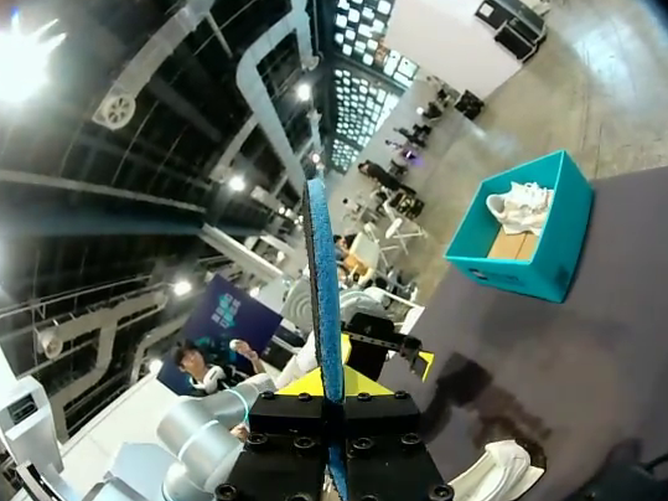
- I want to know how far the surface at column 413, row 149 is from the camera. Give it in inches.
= 249.5
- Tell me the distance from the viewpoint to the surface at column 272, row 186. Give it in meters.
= 7.379
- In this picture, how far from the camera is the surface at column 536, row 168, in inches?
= 18.8
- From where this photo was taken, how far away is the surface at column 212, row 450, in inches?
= 12.5
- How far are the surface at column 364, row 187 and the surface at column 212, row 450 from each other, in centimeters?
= 682.9
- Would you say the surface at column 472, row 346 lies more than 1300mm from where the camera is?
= no
